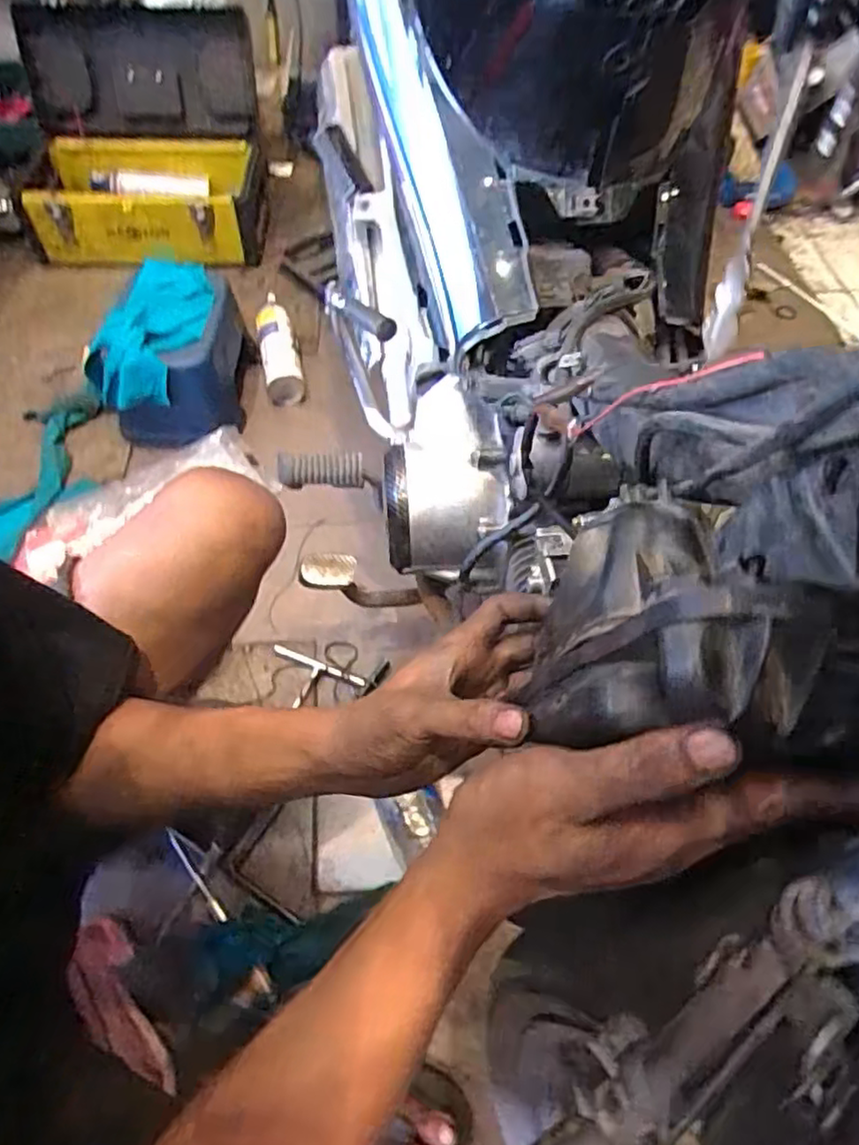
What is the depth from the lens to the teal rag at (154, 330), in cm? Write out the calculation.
Opposite edges: (188, 262), (114, 412)
Physical size parallel to the image plane ≈ 27.1 cm
Size in pixels = sqrt((188 - 114)^2 + (412 - 262)^2) = 167 px
Focal length ≈ 670 px
Depth = focal length * physical size / size in pixels = 670 * 27.1 / 167 = 108.7 cm
